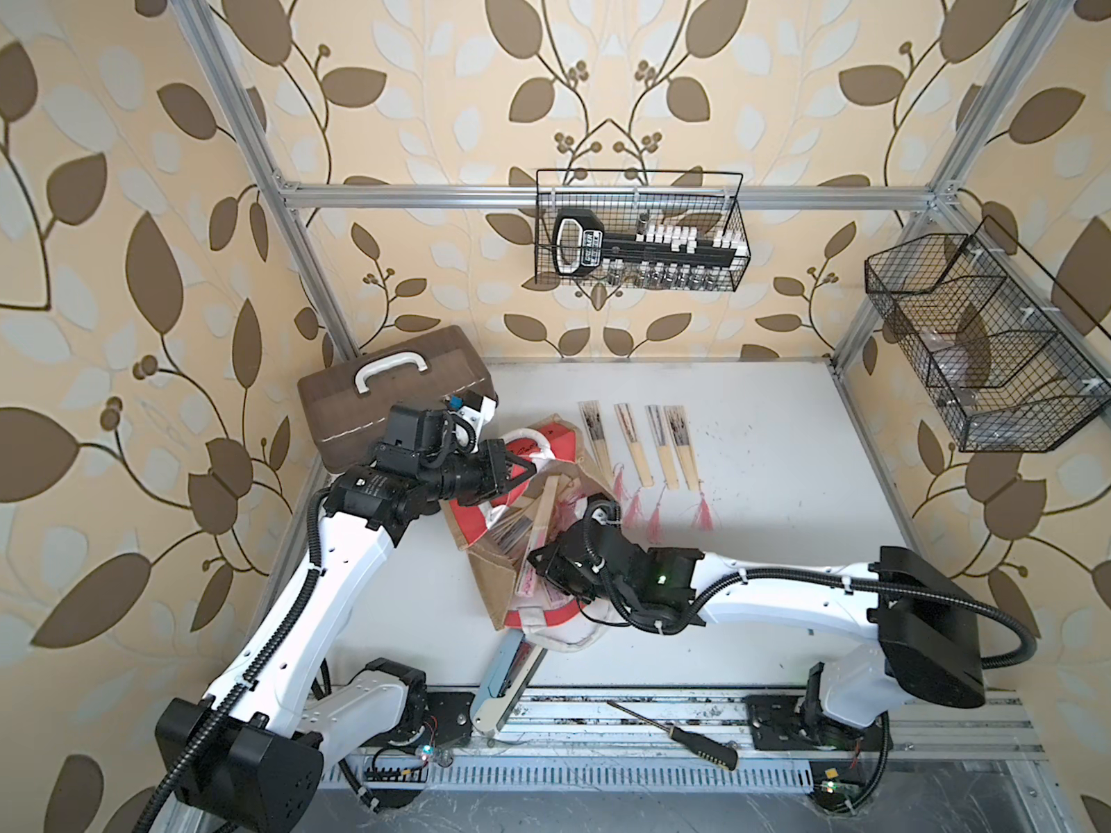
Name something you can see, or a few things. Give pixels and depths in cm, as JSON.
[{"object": "black handled screwdriver", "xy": [715, 752], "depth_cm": 71.0}, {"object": "grey stapler tool", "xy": [517, 663], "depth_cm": 78.4}, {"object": "black socket set holder", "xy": [581, 246], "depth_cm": 85.3}, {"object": "brown toolbox with white handle", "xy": [353, 399], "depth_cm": 89.3}]
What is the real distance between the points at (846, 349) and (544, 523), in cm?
86.2
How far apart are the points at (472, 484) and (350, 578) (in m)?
0.199
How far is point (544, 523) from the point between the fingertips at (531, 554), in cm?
5.2
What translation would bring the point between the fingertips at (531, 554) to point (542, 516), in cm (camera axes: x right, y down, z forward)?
1.5, -4.9, 4.5
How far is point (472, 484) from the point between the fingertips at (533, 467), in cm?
11.7
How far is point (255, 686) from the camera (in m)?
0.401
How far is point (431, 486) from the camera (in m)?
0.596
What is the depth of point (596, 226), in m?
0.824
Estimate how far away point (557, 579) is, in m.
0.680
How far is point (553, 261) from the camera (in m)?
0.875
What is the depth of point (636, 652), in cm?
81.8
